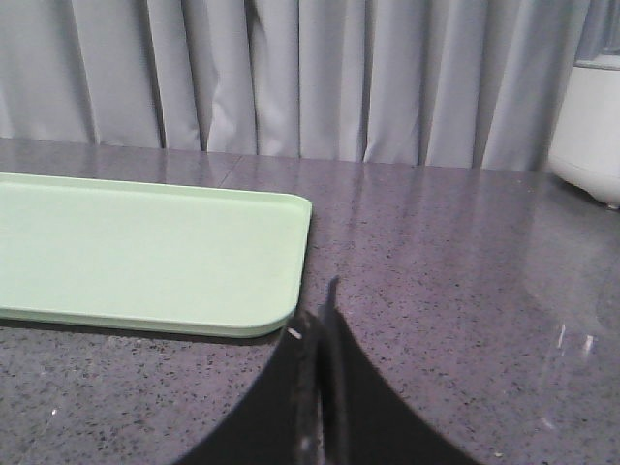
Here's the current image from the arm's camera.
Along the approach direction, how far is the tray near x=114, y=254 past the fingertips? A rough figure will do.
around 10 inches

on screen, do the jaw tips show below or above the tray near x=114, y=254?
below

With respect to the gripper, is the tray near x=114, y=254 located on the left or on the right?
left

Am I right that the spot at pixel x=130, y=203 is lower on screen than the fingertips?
no

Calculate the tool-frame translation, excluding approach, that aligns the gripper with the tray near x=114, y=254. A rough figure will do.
6 inches to the left; 4 inches down

